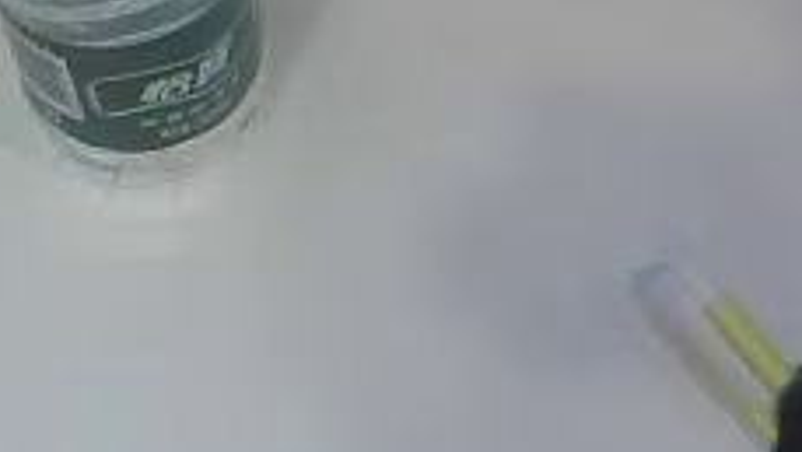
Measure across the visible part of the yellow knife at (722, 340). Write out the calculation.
Physical size ≈ 2.0 cm
Opposite edges: (688, 373), (752, 313)
Apparent size = √((752 − 688)² + (373 − 313)²) = 88 px
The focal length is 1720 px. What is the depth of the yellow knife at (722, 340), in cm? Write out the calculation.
Depth = focal length × physical size / apparent size = 1720 × 2.0 / 88 = 39.1 cm
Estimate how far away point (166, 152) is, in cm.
40.2
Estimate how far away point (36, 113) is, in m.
0.404
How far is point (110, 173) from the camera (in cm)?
41.8
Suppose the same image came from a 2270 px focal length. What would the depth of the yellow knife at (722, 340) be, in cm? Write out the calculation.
Depth = focal length × physical size / apparent size = 2270 × 2.0 / 88 = 51.6 cm
